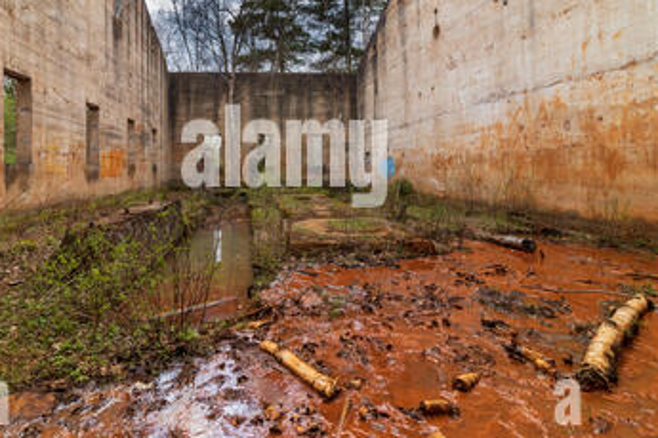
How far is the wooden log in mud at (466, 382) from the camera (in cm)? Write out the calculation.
Opposite edges: (452, 380), (479, 380)
Actual size ≈ 15.0 cm
Size in the image = 479 − 452 = 27 px
Focal length ≈ 360 px
Depth = focal length × actual size ÷ size in the image = 360 × 15.0 ÷ 27 = 200.0 cm
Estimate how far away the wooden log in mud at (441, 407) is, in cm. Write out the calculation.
Opposite edges: (419, 408), (458, 408)
Actual size ≈ 19.7 cm
Size in the image = 458 − 419 = 39 px
Depth = focal length × actual size ÷ size in the image = 360 × 19.7 ÷ 39 = 181.8 cm
